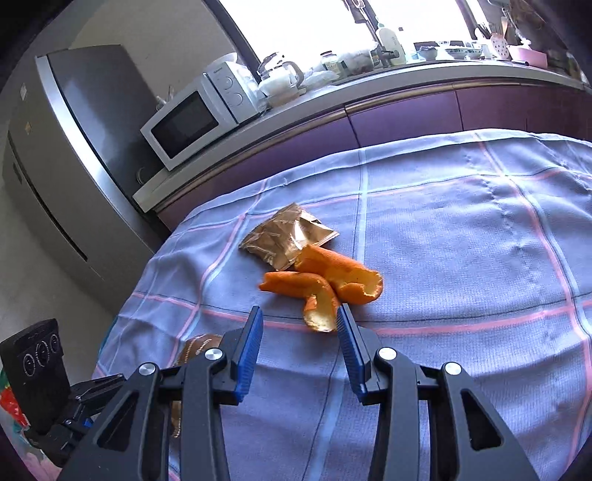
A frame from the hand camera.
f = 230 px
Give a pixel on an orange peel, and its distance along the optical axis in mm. (326,285), 150 mm
